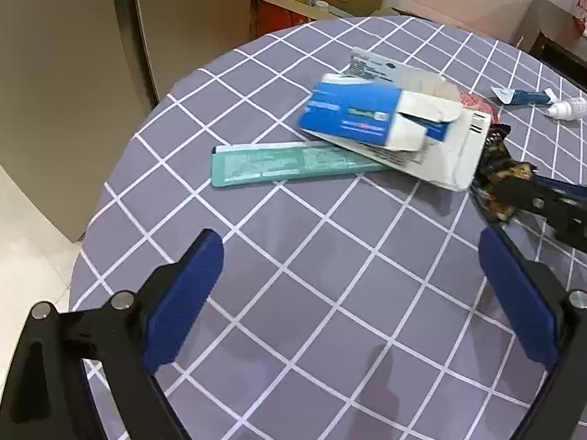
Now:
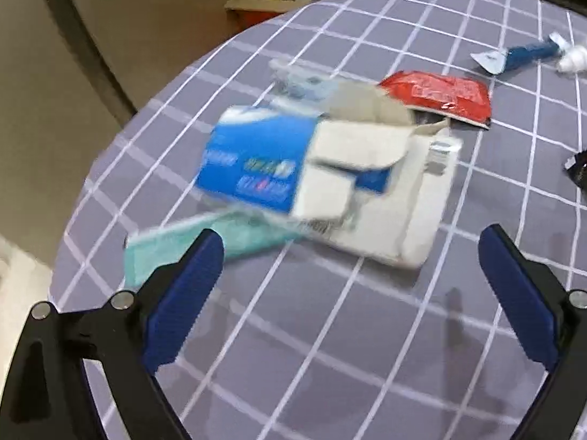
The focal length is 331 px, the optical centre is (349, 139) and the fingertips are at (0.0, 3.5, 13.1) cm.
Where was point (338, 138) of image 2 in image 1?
[417, 101]
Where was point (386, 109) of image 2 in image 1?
[445, 90]
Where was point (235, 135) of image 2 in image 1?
[337, 91]
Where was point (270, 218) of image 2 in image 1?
[361, 150]
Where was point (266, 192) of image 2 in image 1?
[367, 129]
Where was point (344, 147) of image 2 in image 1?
[421, 107]
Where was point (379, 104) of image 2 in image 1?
[440, 86]
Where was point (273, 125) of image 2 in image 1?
[369, 88]
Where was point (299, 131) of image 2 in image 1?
[390, 94]
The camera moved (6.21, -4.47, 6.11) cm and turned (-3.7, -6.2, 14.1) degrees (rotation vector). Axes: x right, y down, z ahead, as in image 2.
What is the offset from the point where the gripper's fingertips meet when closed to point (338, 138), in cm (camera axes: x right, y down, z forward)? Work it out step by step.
In image 1: (417, 101)
Lens distortion: small
With the camera's turn undone = (417, 101) rotated by (3.7, 6.2, -14.1) degrees = (441, 57)
Shift in x = 441 - 338 = 103 px
Pixels from centre = 441 - 349 = 92 px
Depth = (focal length * move right - pixels from centre * move ahead) / shift = (331 * 6.21 - 92 * 6.11) / 103 = (2055.51 - 562.12) / 103 = 1493.39 / 103 = 14.5 cm
Right of the camera = (x - centre x) * depth / focal length = (338 - 349) * 14.5 / 331 = -0.5 cm
Down from the camera = (y - centre y) * depth / focal length = (138 - 139) * 14.5 / 331 = 0.0 cm
From the fingertips = (right, down, depth) - fingertips = (-0.5, 0.0, 14.5) - (0.0, 3.5, 13.1) = (-0.5, -3.5, 1.4) cm
Would closing now pinch that exact spot? no
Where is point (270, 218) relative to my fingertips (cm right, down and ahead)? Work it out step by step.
In image 1: (361, 150)
Lens distortion: small
With the camera's turn undone = (361, 150) rotated by (3.7, 6.2, -14.1) degrees = (397, 121)
Shift in x = 397 - 270 = 127 px
Pixels from centre = 397 - 349 = 48 px
Depth = (focal length * move right - pixels from centre * move ahead) / shift = (331 * 6.21 - 48 * 6.11) / 127 = (2055.51 - 293.28) / 127 = 1762.23 / 127 = 13.9 cm
Right of the camera: about -3.5 cm
Down from the camera: about 3.5 cm
From the fingertips = (right, down, depth) - fingertips = (-3.5, 3.5, 13.9) - (0.0, 3.5, 13.1) = (-3.5, 0.0, 0.8) cm
Would closing now pinch that exact spot? maybe
